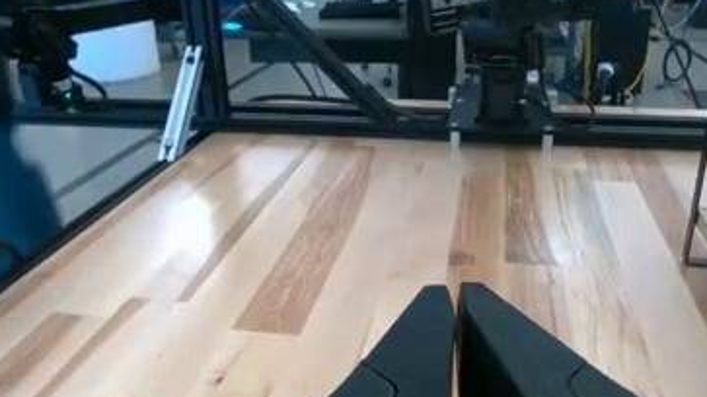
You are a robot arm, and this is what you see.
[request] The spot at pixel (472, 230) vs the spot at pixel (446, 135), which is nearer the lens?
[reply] The spot at pixel (472, 230) is closer to the camera.
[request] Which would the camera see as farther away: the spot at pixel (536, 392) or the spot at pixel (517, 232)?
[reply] The spot at pixel (517, 232) is more distant.
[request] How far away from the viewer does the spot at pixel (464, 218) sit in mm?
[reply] Somewhere near 566 mm.
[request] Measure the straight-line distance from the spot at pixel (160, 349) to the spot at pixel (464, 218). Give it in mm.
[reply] About 284 mm apart.
